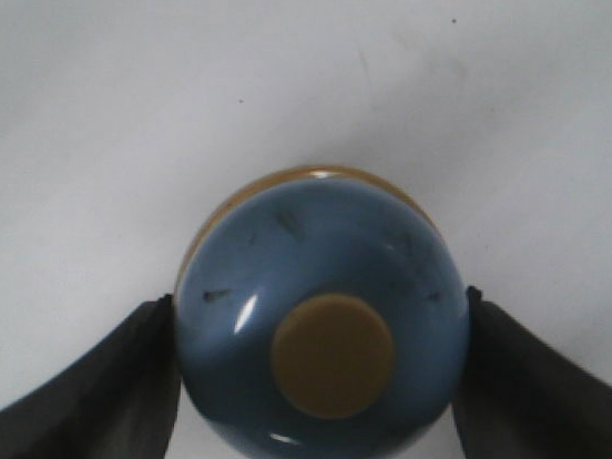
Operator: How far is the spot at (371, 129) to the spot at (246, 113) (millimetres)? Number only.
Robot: 43
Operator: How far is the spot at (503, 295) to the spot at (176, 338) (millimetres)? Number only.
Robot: 121
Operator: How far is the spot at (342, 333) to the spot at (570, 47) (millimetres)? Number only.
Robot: 160
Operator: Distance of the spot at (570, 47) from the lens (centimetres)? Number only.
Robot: 19.2
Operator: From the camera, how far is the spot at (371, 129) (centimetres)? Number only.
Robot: 18.4
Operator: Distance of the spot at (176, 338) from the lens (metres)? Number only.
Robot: 0.101
